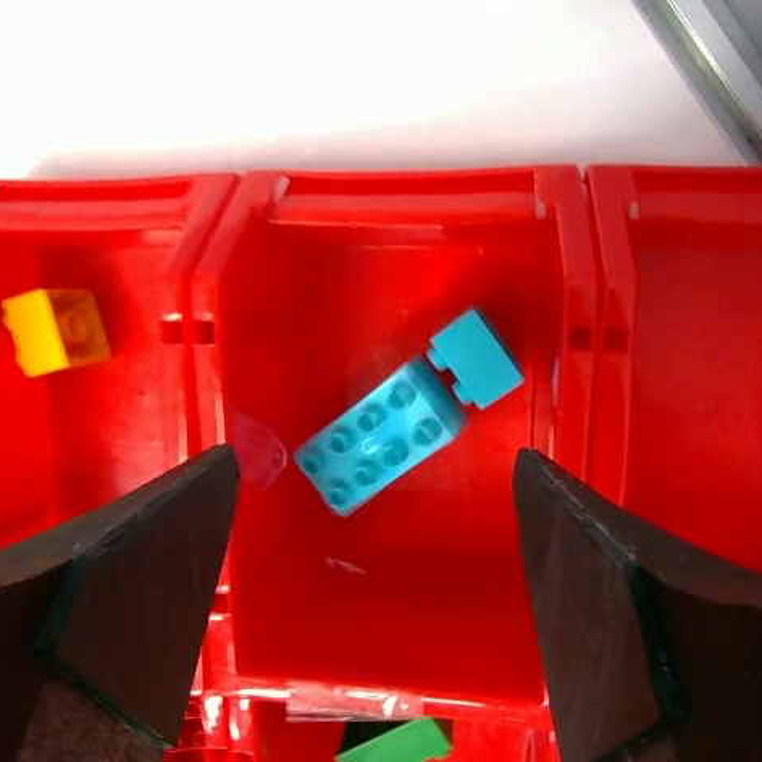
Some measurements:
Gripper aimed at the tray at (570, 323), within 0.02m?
no
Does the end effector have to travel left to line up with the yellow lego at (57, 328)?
yes
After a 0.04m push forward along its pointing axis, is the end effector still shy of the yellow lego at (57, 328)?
yes
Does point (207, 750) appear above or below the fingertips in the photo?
below
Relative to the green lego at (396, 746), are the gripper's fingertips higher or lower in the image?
higher
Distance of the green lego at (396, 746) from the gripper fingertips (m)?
approximately 0.177m
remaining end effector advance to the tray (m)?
approximately 0.046m
